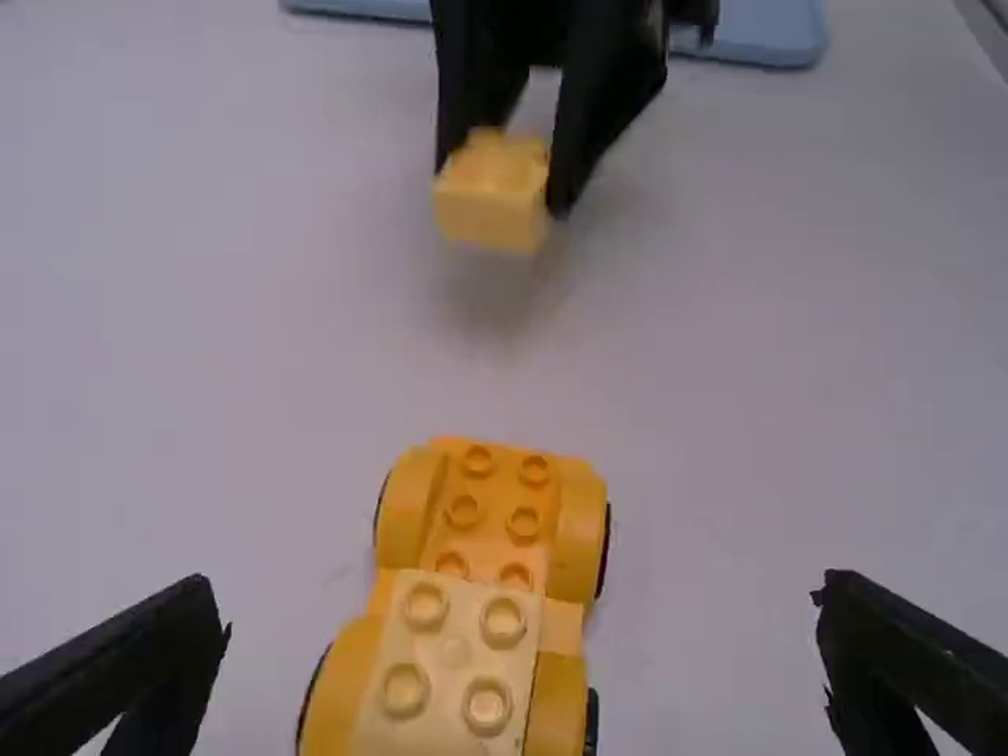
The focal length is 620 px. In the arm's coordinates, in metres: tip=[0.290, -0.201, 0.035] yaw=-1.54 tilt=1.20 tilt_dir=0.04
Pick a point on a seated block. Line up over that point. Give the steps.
Seated block: pixel (451, 668)
Where the gripper would land: (525, 680)
Gap right in the image ≈ -0.015 m
Gap up in the image ≈ 0.001 m
Image right, in the arm's axes = (cos(yaw), sin(yaw)) = (cos(-1.54), sin(-1.54)) = (0.031, -1.000)
Image up, in the arm's axes = (-sin(yaw), cos(yaw)) = (1.000, 0.031)
Move = gap right · image right + gap up · image up = -0.015 · (0.031, -1.000) + 0.001 · (1.000, 0.031) = (0.001, 0.015) m
New position = tip + move = (0.290, -0.201) + (0.001, 0.015) = (0.291, -0.186) m
Distance to move = √(0.001² + 0.015²) = 0.015 m
Lined up to begin with (within 0.02 m)? 0.015 < 0.02, so yes
